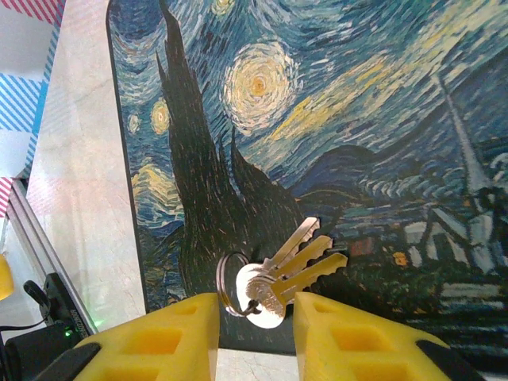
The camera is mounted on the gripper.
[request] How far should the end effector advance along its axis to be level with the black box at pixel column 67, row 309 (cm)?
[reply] roughly 21.1 cm
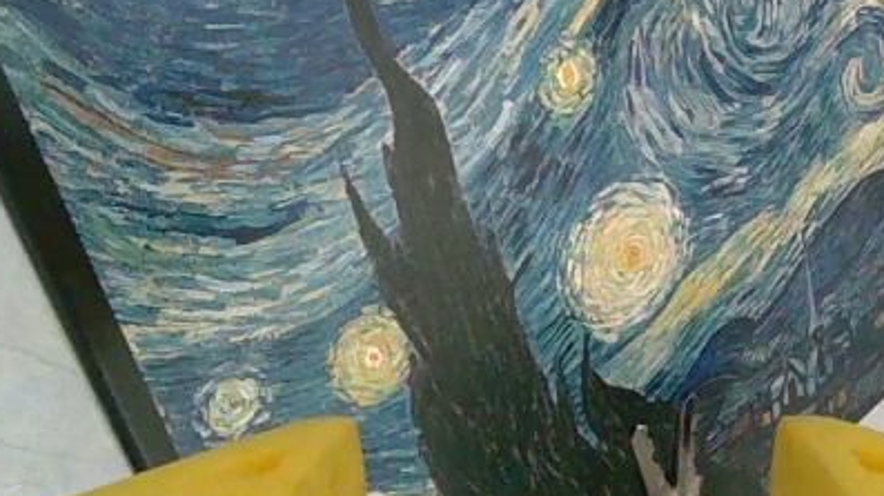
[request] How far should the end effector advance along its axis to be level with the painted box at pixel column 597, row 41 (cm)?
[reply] roughly 7.7 cm
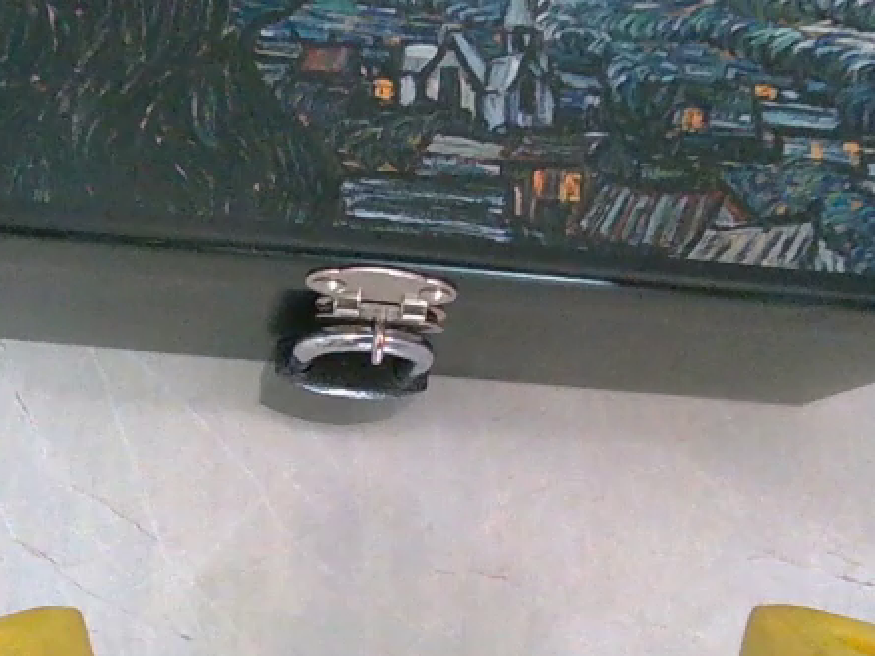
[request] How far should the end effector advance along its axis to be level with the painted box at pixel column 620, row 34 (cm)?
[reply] roughly 6.8 cm
